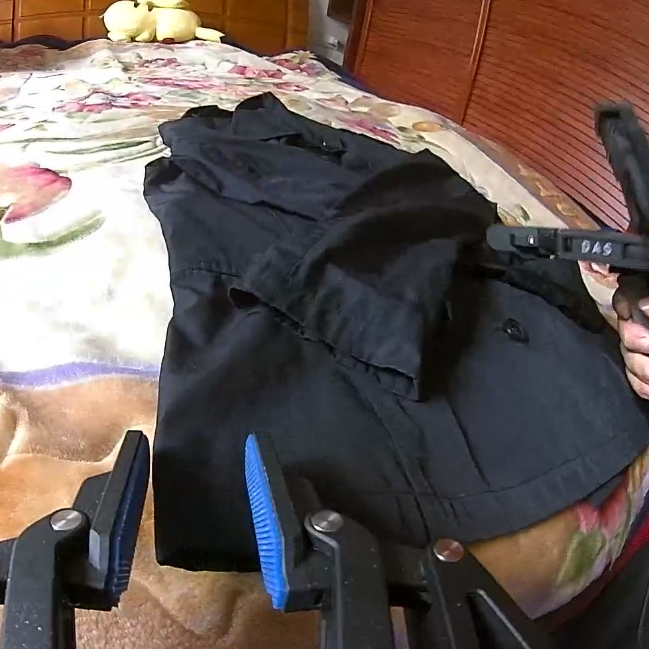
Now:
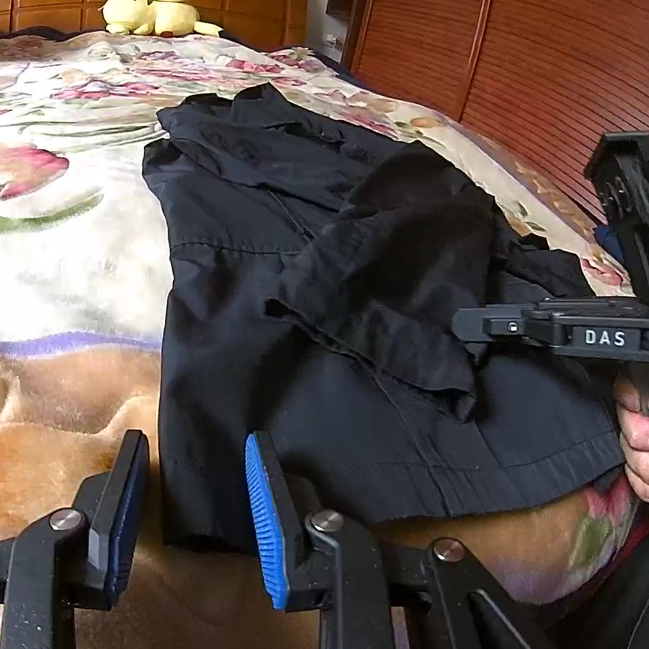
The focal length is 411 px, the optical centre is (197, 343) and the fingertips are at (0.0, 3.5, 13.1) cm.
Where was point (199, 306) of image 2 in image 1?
[197, 333]
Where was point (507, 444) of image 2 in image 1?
[496, 465]
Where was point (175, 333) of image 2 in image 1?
[174, 360]
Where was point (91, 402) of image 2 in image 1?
[94, 430]
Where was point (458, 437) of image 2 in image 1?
[447, 460]
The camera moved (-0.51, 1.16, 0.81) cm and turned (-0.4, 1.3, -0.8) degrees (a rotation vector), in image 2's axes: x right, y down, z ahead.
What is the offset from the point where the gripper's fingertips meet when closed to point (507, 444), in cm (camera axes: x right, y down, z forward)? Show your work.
Match in image 1: (496, 465)
Lens distortion: too large to triangulate
Depth by eye ≈ 14.2 cm
Right of the camera ≈ 14.0 cm
Down from the camera ≈ 4.5 cm
From the fingertips = (right, down, depth) − fingertips = (14.0, 4.5, 14.2) − (0.0, 3.5, 13.1) = (14.0, 1.0, 1.1) cm
Between the fingers? no
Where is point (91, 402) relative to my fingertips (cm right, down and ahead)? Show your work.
Match in image 1: (94, 430)
Lens distortion: too large to triangulate
Depth by eye ≈ 14.5 cm
Right of the camera ≈ -3.9 cm
Down from the camera ≈ 2.1 cm
From the fingertips = (right, down, depth) − fingertips = (-3.9, 2.1, 14.5) − (0.0, 3.5, 13.1) = (-3.9, -1.4, 1.4) cm
Between the fingers? no
